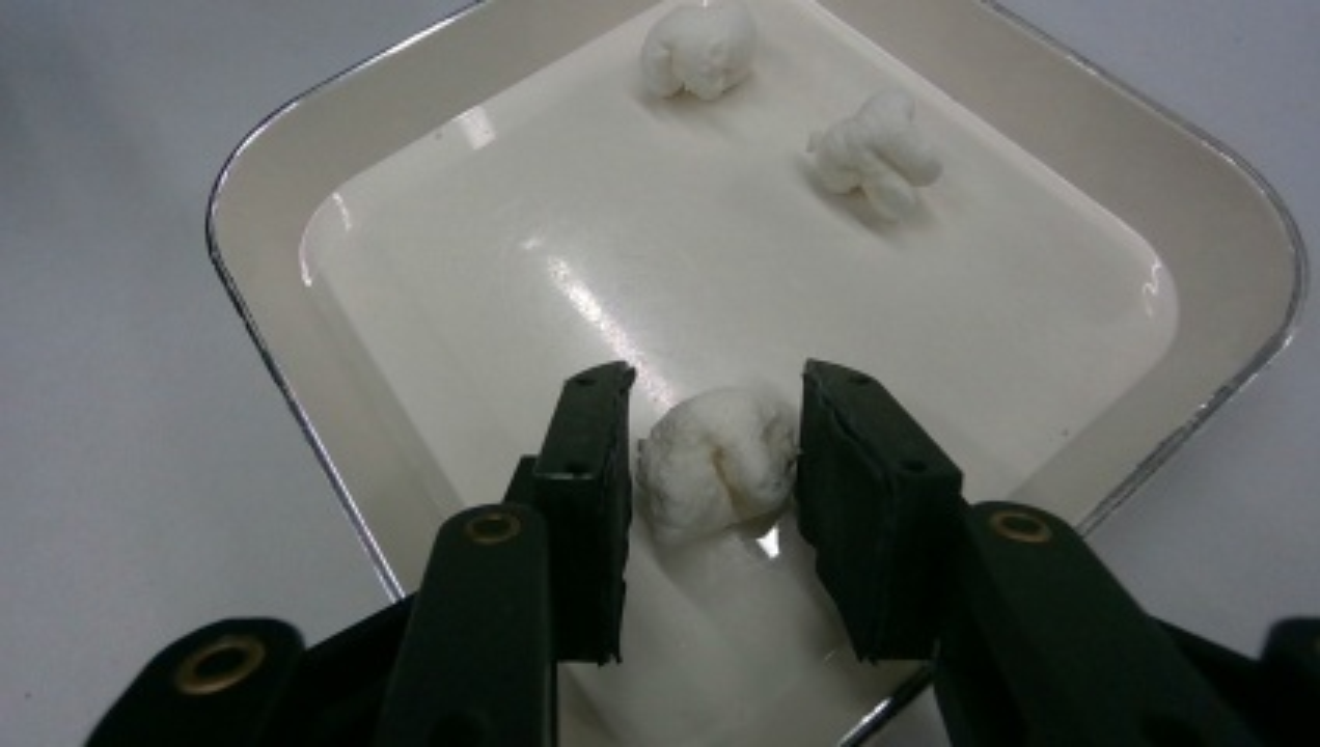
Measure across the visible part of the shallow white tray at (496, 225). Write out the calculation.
Real size ≈ 17.2 cm
Opposite edges: (247, 314), (1285, 215)
Size in the image = sqrt((1285 - 247)^2 + (314 - 215)^2) = 1043 px
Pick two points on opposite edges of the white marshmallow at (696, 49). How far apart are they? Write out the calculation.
Real size ≈ 2.3 cm
Opposite edges: (642, 49), (751, 49)
Size in the image = 751 - 642 = 109 px
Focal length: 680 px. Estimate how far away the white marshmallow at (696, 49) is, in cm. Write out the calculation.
Distance from the camera = focal length * real size / size in the image = 680 * 2.3 / 109 = 14.3 cm
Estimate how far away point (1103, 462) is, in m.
0.10
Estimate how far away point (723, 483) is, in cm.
10.0
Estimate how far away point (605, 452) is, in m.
0.07
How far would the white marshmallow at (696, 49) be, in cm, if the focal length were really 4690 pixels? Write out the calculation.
Distance from the camera = focal length * real size / size in the image = 4690 * 2.3 / 109 = 99.0 cm
